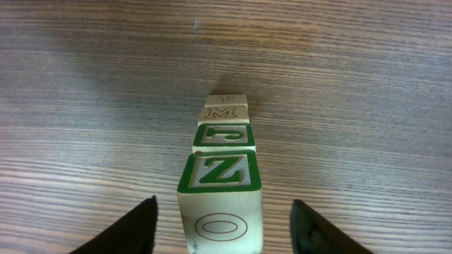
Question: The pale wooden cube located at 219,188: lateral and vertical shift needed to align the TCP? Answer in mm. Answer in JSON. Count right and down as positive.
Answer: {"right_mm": -1, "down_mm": -18}

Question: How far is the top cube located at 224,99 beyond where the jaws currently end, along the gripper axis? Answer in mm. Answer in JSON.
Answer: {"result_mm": 93}

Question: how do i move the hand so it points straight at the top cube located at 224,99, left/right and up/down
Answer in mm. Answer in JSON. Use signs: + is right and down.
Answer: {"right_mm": 0, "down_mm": -18}

